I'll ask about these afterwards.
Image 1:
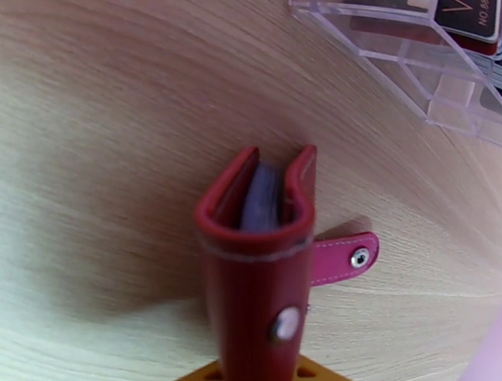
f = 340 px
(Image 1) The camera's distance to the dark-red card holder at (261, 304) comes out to 46mm.
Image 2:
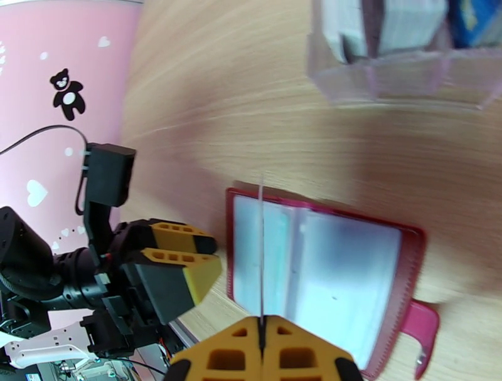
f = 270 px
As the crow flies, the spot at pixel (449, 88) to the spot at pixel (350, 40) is 62mm.
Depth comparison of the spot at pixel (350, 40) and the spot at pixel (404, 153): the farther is the spot at pixel (404, 153).
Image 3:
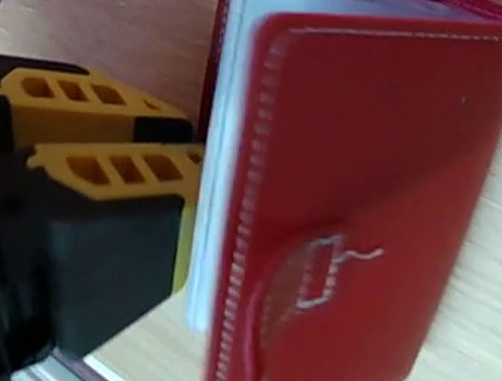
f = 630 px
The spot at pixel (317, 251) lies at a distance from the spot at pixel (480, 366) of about 86mm.
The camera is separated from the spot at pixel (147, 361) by 252mm.
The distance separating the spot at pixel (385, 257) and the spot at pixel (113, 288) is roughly 66mm.
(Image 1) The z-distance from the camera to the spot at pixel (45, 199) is 81mm.
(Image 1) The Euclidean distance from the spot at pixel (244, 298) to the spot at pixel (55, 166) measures 68mm.
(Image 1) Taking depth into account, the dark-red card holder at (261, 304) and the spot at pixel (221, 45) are 77mm apart.
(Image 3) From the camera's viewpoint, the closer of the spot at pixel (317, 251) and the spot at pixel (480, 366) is the spot at pixel (317, 251).
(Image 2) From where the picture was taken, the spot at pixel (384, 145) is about 127mm away.
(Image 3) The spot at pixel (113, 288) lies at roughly 154mm from the camera.
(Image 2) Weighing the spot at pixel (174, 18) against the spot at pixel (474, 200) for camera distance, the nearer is the spot at pixel (474, 200).
